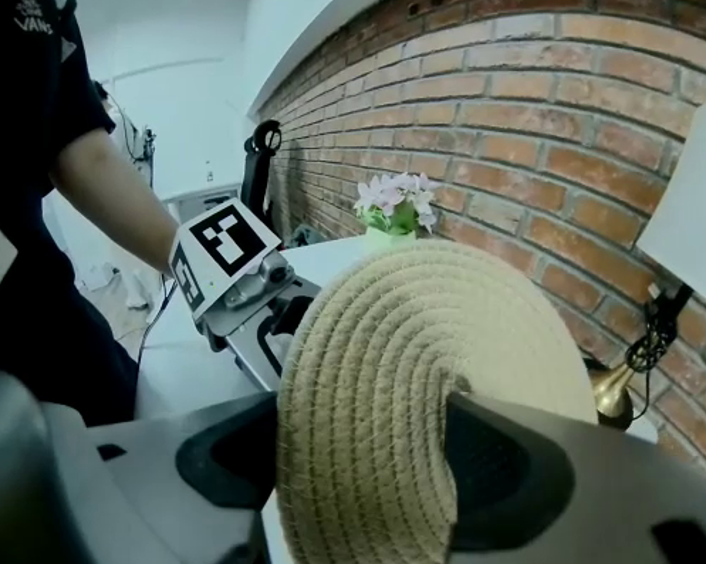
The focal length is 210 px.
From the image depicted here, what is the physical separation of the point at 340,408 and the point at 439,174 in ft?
1.657

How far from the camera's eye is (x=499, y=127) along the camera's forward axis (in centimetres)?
28.6

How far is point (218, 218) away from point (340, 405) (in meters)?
0.178

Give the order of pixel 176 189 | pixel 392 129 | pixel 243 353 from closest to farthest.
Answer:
pixel 243 353
pixel 392 129
pixel 176 189

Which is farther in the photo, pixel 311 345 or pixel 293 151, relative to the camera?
pixel 293 151

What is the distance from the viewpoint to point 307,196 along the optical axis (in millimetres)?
1181

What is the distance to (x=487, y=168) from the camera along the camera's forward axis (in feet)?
1.097

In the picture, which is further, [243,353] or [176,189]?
[176,189]

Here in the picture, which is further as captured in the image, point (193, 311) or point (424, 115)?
point (424, 115)

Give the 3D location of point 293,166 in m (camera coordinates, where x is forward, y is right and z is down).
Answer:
(1.271, -0.389, -0.742)

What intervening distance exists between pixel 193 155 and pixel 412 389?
2.320 meters

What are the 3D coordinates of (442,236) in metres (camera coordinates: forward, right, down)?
(0.475, 0.211, -0.109)

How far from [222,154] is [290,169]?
0.935 m

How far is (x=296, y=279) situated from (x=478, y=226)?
0.370 metres

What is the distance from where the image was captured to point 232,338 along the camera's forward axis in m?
0.167

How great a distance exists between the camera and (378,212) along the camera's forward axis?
1.479 feet

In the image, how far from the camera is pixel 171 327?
30.1 centimetres

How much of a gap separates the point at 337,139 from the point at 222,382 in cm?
86.9

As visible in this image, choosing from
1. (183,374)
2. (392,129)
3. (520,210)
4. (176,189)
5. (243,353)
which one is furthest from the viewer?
(176,189)

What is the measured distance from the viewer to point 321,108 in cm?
79.9

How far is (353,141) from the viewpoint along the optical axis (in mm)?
674

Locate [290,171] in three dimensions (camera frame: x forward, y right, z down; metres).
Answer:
(1.334, -0.426, -0.747)

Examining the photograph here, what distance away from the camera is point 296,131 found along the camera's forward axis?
3.607 feet
